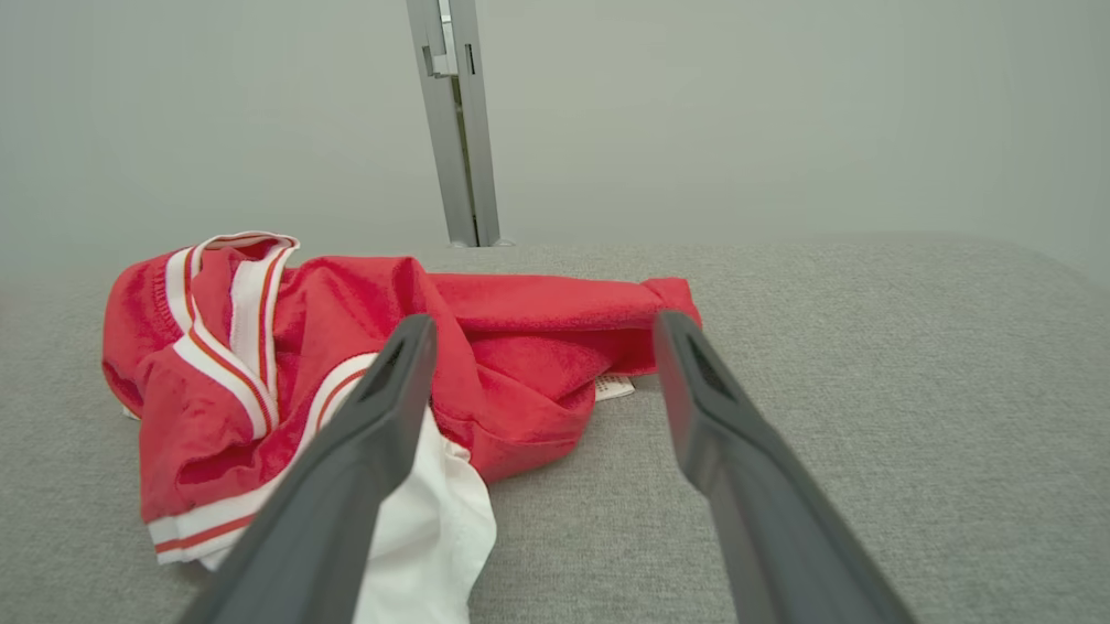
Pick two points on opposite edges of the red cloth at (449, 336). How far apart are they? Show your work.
Real size ~ 26.2 cm
Edges: (133, 413), (682, 280)
Apparent size = sqrt((682 - 133)**2 + (413 - 280)**2) = 565 px
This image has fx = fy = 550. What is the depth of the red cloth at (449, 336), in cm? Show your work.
Depth = focal length * real size / apparent size = 550 * 26.2 / 565 = 25.5 cm
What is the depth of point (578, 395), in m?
0.27
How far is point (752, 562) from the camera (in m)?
0.07
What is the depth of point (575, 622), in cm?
19.3
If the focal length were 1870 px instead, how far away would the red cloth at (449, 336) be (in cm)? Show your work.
Depth = focal length * real size / apparent size = 1870 * 26.2 / 565 = 86.7 cm
